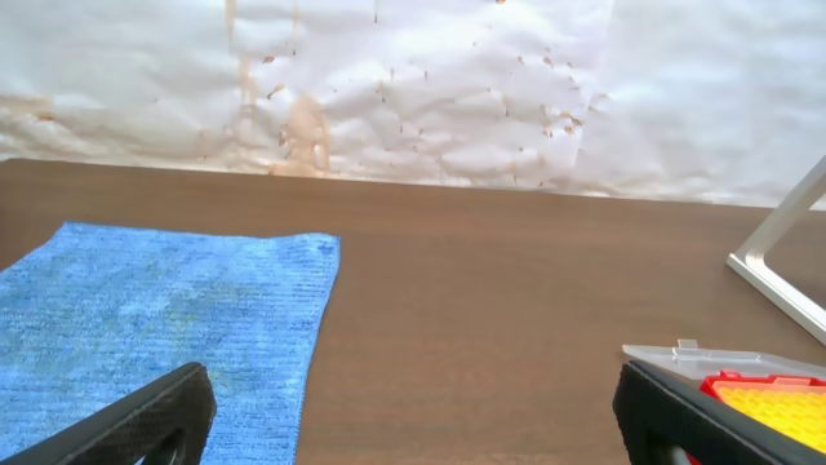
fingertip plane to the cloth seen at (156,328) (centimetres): 18
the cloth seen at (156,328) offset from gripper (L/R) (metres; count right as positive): -0.21
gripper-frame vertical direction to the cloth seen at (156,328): down
